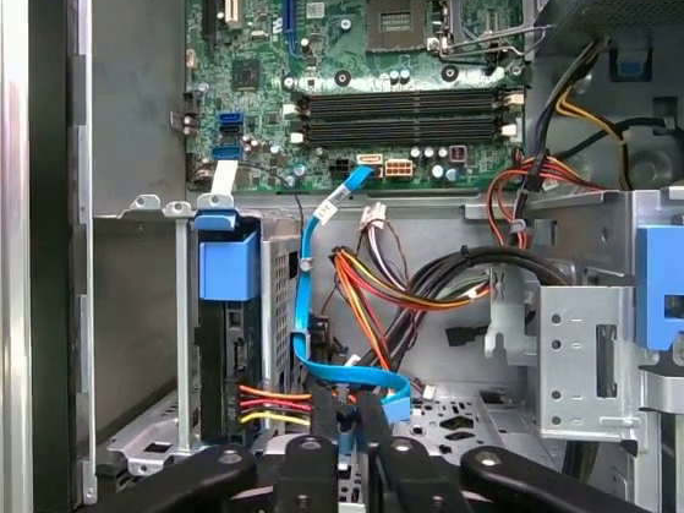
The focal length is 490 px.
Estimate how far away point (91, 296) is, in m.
0.216
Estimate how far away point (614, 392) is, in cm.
18.6
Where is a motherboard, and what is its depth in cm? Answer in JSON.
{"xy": [349, 47], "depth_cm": 34.7}
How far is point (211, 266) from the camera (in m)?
0.217
